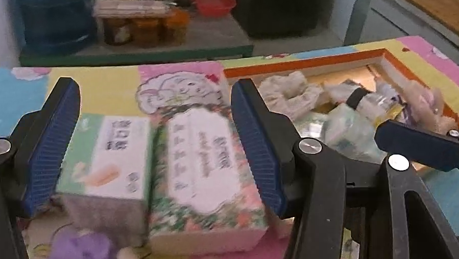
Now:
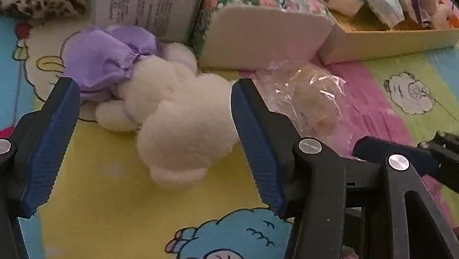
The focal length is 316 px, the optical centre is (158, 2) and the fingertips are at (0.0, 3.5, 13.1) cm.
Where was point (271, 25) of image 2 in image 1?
[199, 239]
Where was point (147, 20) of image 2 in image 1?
[110, 224]
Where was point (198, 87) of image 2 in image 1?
out of view
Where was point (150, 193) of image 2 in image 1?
out of view
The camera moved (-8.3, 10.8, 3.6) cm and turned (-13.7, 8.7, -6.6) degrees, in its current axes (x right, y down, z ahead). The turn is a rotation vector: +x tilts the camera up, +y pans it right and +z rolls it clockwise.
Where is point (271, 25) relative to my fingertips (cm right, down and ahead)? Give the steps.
Same point in image 1: (199, 239)
Lens distortion: significant, but it mostly cancels in the depth
With the camera's turn undone = (199, 239) rotated by (13.7, -8.7, 6.6) degrees = (129, 137)
Shift in x = 129 - 271 = -142 px
Pixels from centre = 129 - 158 = -29 px
Depth = (focal length * move right - pixels from centre * move ahead) / shift = (316 * (-8.3) - (-29) * 3.6) / (-142) = (-2622.8 - (-104.4)) / (-142) = -2518.4 / (-142) = 17.7 cm
Right of the camera ≈ 6.7 cm
Down from the camera ≈ 1.4 cm
Offset = (right, down, depth) - fingertips = (6.7, 1.4, 17.7) - (0.0, 3.5, 13.1) = (6.7, -2.1, 4.6) cm
Would the fingertips close on that exact spot? no
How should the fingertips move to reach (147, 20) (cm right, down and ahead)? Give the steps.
Same point in image 1: (110, 224)
Lens distortion: too large to triangulate
Estimated depth ≈ 19.9 cm
Right of the camera = (x - centre x) * depth / focal length = (147 - 158) * 19.9 / 316 = -0.7 cm
Down from the camera = (y - centre y) * depth / focal length = (20 - 2) * 19.9 / 316 = 1.1 cm
Offset = (right, down, depth) - fingertips = (-0.7, 1.1, 19.9) - (0.0, 3.5, 13.1) = (-0.7, -2.4, 6.8) cm
Would the fingertips close on that exact spot? no
